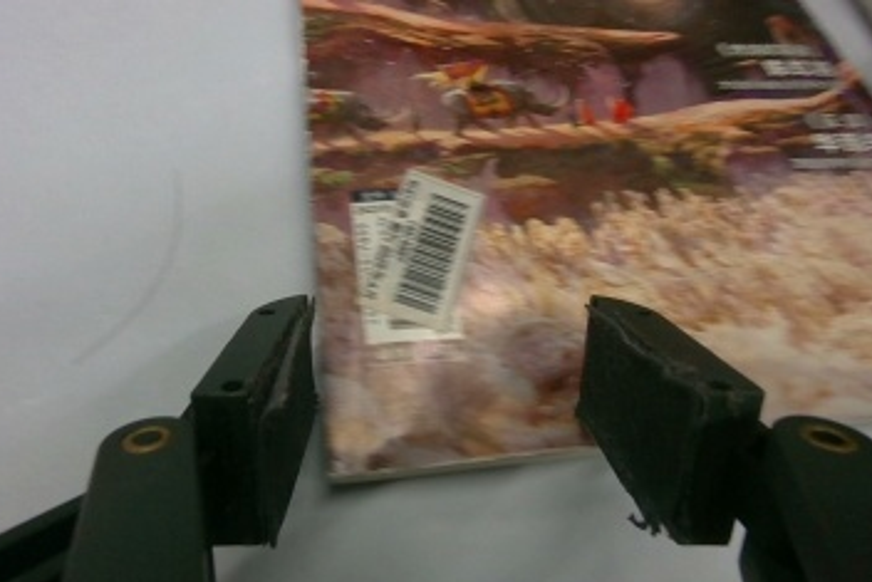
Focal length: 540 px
Query: Hey, how wide's the white barcode sticker at (429, 229) in millimetres? Leave out the unit.
Result: 18
Query: Quick one: the white barcode sticker at (429, 229) or the magazine at (637, 152), which is farther out from the camera?
Result: magazine
